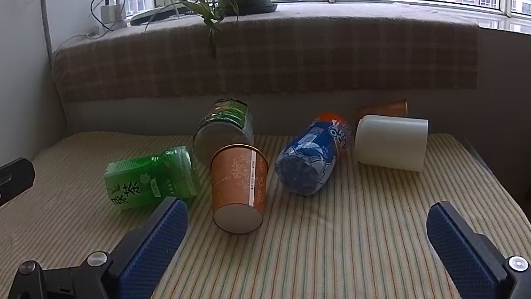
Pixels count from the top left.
10cm: is the orange cup @ (238, 166) wider than that? Return JSON.
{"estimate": false}
distance from camera to the orange cup @ (238, 166)? In centimeters, please. Return JSON.
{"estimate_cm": 30.5}
